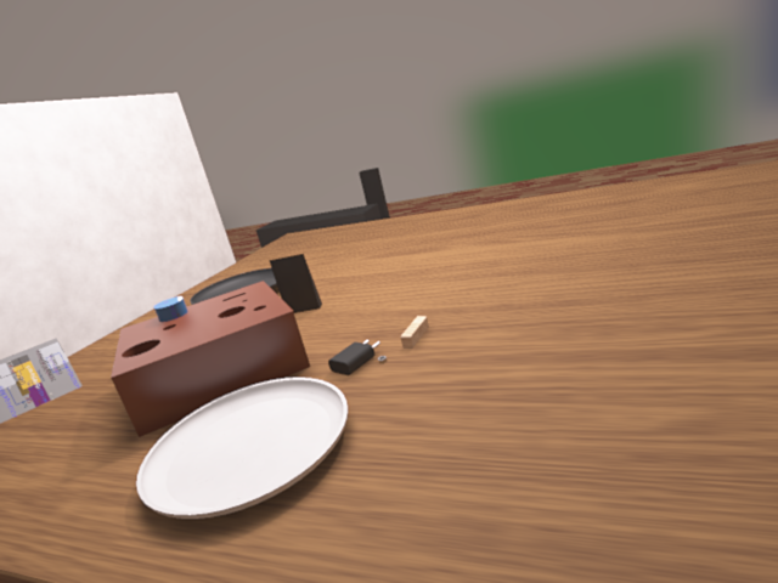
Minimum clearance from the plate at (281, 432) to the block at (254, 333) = 0.9 inches
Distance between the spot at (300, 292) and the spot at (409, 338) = 10.7 inches
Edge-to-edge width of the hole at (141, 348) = 1.8 inches
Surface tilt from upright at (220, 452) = 90°
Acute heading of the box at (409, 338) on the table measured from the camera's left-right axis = 65°
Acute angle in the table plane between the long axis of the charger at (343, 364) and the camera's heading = 43°
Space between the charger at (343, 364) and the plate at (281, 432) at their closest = 1.5 inches
